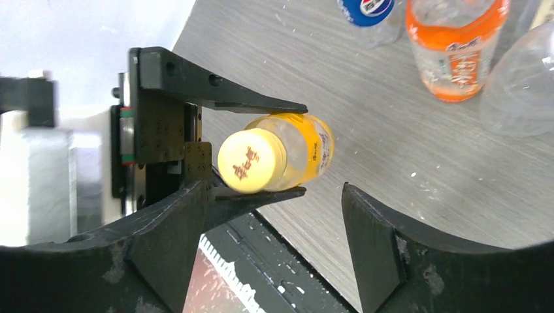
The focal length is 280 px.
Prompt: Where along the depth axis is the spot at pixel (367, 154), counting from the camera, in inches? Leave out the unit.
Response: 15.4

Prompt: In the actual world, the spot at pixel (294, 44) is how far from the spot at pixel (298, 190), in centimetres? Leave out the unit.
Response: 33.7

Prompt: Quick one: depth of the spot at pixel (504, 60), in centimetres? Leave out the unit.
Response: 20.1

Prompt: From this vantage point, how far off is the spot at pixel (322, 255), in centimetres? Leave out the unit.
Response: 40.9

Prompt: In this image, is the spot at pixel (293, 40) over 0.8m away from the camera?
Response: No

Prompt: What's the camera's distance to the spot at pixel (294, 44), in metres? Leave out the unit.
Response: 0.478

